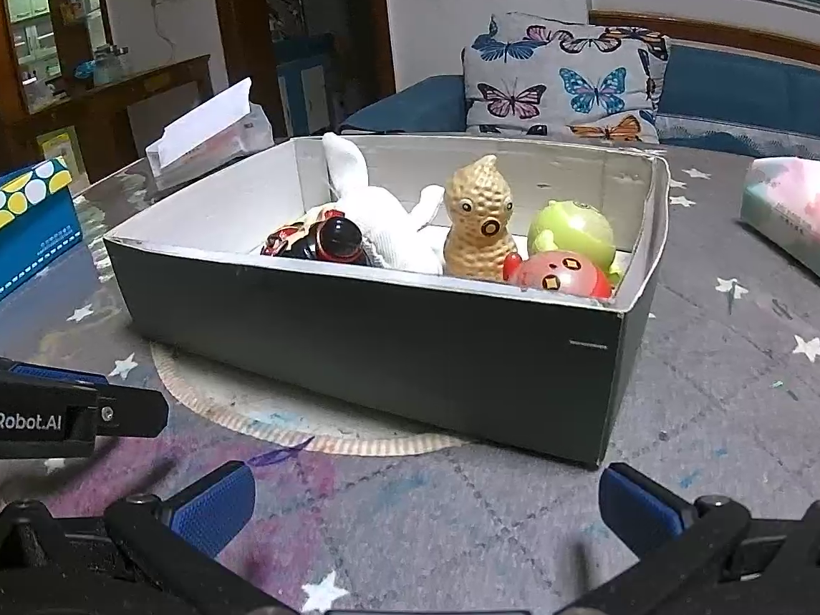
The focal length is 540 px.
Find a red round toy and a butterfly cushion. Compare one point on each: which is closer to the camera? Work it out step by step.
Red round toy: at (559, 270), depth ≈ 21.4 cm
Butterfly cushion: at (539, 76), depth ≈ 149.4 cm
Depths: 21.4 < 149.4
Answer: red round toy
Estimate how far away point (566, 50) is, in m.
1.461
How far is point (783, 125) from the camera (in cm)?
145.5
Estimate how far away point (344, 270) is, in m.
0.196
